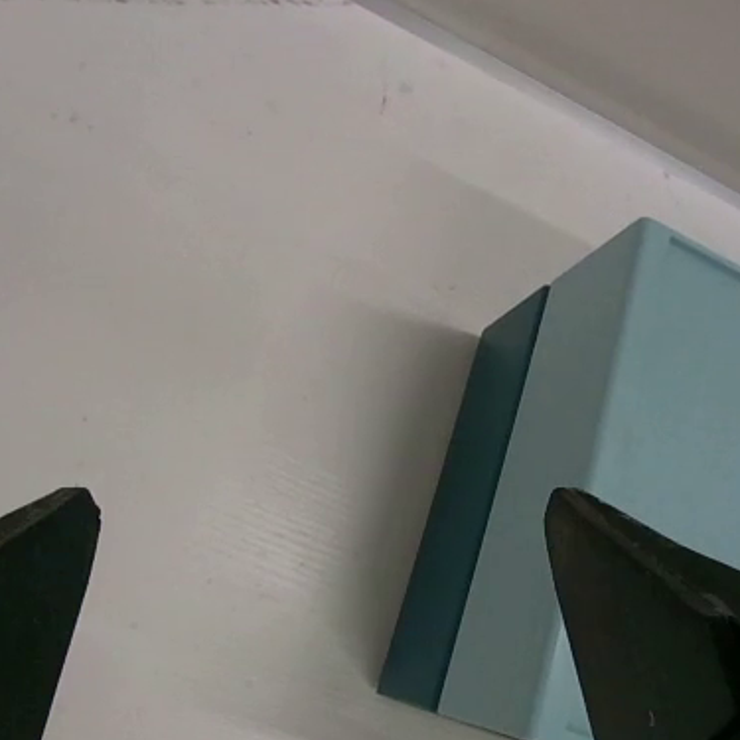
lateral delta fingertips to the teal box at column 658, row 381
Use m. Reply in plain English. The lateral offset of the teal box at column 658, row 381 from the gripper fingertips is 0.135 m right.
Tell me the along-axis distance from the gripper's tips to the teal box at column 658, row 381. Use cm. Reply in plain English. The gripper's remaining advance to be level with the teal box at column 658, row 381 is 14.2 cm.
